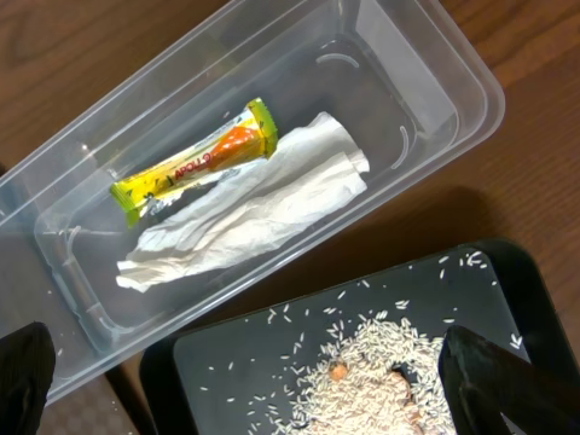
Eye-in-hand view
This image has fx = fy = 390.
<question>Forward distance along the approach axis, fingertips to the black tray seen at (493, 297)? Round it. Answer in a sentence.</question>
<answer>The gripper's remaining advance to be level with the black tray seen at (493, 297) is 15 centimeters.</answer>
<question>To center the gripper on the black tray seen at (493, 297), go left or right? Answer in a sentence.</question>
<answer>With respect to the fingers, the black tray seen at (493, 297) is located on the right.</answer>
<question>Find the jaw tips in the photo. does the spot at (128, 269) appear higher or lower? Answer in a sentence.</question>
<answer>The spot at (128, 269) is higher in the photo.</answer>
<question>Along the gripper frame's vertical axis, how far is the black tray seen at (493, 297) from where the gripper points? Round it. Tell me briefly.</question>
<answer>It's 9 centimeters down.</answer>
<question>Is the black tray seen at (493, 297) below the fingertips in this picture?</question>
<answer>No.</answer>
